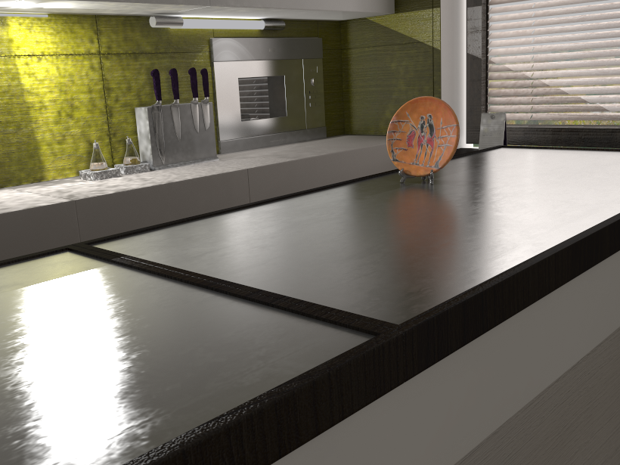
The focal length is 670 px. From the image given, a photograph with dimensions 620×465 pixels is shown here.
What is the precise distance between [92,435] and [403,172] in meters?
1.15

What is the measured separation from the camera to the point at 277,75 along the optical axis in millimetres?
2961

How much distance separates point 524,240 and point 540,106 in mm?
2075

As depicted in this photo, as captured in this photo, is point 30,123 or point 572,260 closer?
point 572,260

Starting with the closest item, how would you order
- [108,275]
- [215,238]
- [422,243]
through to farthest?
1. [108,275]
2. [422,243]
3. [215,238]

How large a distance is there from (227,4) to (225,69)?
0.45 metres

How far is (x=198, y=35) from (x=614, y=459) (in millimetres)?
2055

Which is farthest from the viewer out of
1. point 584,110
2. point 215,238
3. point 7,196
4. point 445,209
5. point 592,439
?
point 584,110

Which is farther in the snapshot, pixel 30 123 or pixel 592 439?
pixel 30 123

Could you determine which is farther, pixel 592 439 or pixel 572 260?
pixel 592 439

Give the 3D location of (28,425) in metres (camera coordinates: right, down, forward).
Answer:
(-0.22, 0.15, 0.52)

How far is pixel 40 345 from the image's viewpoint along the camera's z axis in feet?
2.23

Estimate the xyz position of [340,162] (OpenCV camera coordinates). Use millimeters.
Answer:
(121, -275, 2655)

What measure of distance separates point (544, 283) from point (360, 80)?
2.48 m

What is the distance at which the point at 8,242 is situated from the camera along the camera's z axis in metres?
1.72

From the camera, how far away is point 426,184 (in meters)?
1.51

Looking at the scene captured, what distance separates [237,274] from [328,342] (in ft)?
0.90

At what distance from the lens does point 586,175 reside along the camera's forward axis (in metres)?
1.52

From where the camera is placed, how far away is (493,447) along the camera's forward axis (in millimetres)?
1320

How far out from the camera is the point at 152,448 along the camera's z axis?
48 cm

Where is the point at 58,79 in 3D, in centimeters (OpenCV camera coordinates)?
(-85, -52, 224)

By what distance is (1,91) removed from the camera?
6.91ft

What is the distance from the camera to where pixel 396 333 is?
0.66 m
